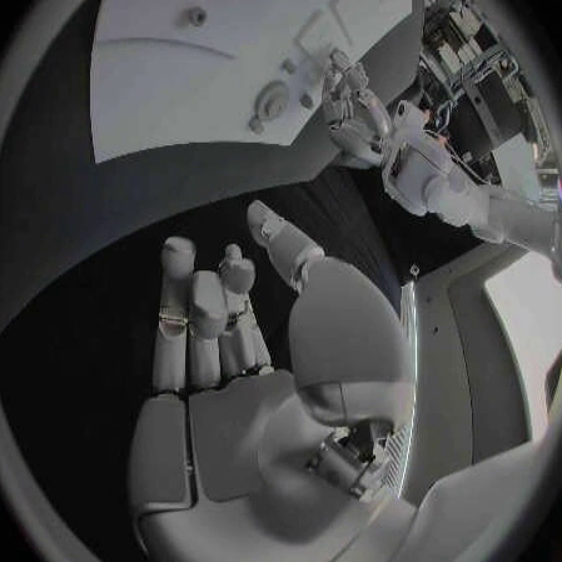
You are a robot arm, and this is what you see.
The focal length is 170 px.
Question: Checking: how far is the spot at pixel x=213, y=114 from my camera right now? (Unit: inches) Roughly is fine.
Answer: 7 in.

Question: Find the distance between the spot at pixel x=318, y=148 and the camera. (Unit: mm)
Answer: 490 mm.

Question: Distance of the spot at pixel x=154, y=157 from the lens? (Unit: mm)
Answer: 154 mm.

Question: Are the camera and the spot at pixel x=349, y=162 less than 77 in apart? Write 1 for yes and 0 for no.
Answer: 1

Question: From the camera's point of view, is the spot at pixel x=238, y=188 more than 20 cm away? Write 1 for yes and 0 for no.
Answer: 1

